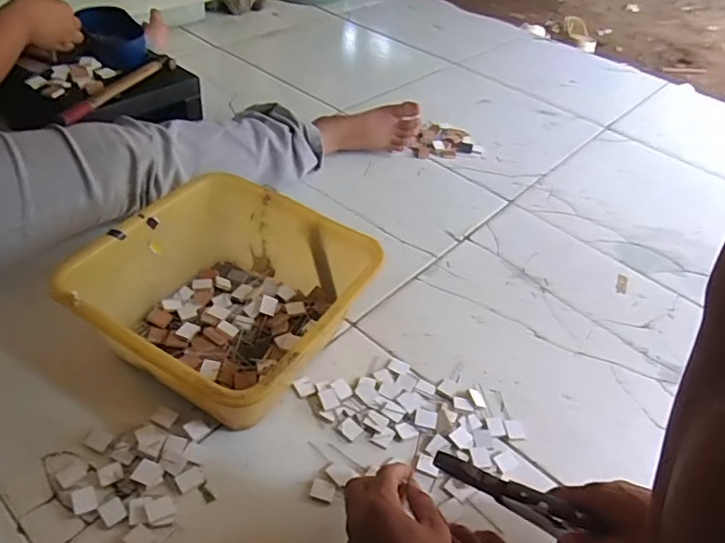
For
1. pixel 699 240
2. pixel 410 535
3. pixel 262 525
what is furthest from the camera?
pixel 699 240

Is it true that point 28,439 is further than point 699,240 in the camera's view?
No

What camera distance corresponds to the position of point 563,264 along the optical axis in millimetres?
842

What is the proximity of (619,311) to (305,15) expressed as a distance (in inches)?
45.63

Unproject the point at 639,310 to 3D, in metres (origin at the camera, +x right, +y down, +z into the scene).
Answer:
(0.391, 0.055, 0.790)

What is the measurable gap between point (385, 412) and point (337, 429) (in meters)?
0.057

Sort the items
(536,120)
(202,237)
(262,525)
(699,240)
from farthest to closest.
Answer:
(536,120) > (699,240) > (202,237) > (262,525)

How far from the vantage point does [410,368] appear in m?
0.672

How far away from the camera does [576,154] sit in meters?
1.071

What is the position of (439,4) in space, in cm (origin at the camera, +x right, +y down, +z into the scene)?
(22.9, -79.2, 165.9)

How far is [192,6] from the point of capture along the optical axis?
1335 mm

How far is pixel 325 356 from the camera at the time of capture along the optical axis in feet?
2.207

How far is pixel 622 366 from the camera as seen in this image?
0.710 metres

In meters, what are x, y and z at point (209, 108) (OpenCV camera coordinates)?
(-0.308, -0.328, 1.127)

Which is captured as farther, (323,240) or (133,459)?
(323,240)

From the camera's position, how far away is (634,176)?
1.031 m

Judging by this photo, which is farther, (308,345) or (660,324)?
(660,324)

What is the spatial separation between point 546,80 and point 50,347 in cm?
114.9

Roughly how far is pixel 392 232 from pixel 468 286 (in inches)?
5.93

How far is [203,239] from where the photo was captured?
0.737 meters

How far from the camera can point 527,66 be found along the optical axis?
4.406ft

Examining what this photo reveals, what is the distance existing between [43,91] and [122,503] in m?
0.586

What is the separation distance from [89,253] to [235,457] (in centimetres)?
26.6
